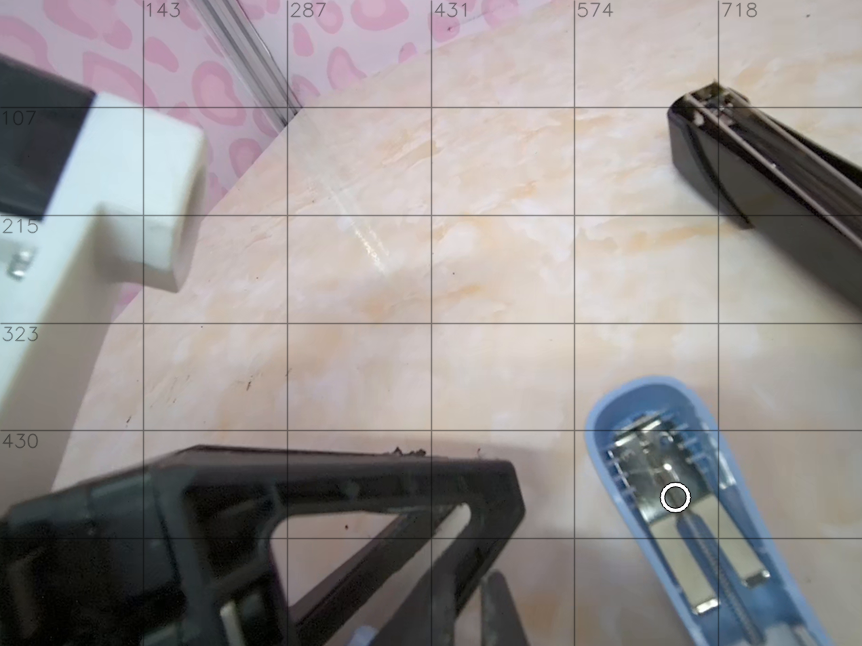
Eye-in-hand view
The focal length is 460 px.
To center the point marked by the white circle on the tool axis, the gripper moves 1.9 inches right and 0.5 inches up.
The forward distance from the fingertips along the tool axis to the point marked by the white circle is 0.6 inches.
